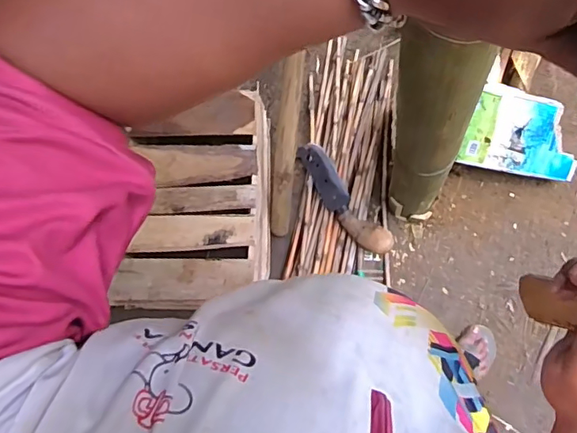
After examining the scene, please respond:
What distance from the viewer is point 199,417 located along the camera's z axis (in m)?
0.210

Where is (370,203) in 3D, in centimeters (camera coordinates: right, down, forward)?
(23.8, -4.1, 139.4)

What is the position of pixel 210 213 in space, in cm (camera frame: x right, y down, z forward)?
(-18.9, -1.2, 128.4)

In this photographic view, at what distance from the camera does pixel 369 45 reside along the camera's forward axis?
1.447 m

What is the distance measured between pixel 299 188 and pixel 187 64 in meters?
1.217

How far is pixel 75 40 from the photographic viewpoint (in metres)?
0.223

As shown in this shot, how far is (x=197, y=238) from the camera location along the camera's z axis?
4.164 feet

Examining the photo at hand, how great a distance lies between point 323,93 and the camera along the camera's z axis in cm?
146.0

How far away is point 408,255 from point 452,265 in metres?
0.131

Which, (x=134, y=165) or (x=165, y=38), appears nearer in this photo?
(x=165, y=38)

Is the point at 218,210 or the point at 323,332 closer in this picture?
the point at 323,332

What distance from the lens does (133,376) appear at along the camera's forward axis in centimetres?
21.2

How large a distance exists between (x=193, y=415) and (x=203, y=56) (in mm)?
154

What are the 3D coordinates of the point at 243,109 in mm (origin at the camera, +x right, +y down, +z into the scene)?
(-110, -280, 1289)

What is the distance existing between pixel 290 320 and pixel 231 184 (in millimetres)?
1010

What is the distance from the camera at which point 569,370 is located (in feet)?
0.919

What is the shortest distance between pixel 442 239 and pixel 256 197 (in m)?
0.539

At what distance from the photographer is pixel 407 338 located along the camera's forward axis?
0.375 meters

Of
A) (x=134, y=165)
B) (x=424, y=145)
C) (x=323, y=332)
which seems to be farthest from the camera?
(x=424, y=145)

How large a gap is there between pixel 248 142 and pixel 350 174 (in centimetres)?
29.8

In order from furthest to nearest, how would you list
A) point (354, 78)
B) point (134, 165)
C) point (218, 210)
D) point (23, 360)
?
point (354, 78), point (218, 210), point (134, 165), point (23, 360)

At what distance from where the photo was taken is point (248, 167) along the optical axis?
4.140ft

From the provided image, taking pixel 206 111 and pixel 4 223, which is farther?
pixel 206 111
